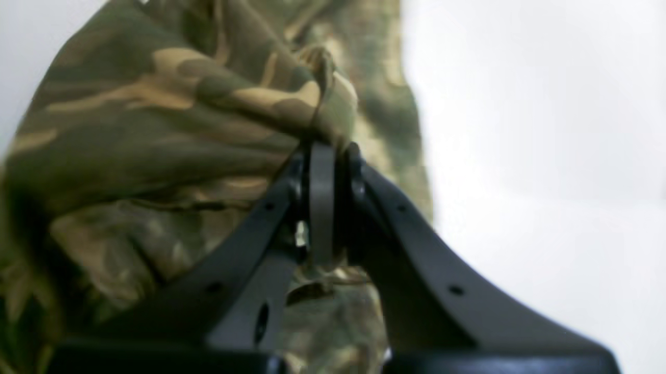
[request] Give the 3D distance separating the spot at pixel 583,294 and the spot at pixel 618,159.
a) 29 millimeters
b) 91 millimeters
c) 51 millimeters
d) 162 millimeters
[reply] d) 162 millimeters
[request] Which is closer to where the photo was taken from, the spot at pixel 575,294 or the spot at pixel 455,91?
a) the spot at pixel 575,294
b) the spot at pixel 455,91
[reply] b) the spot at pixel 455,91
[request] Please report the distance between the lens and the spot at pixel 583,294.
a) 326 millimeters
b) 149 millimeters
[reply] a) 326 millimeters
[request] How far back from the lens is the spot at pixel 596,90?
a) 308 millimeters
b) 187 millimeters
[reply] a) 308 millimeters
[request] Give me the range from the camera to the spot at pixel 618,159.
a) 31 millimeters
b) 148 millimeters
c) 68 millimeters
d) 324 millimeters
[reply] d) 324 millimeters
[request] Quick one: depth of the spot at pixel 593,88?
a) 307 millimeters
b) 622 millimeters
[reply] a) 307 millimeters
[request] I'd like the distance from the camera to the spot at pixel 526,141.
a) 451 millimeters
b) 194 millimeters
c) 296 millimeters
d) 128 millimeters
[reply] c) 296 millimeters
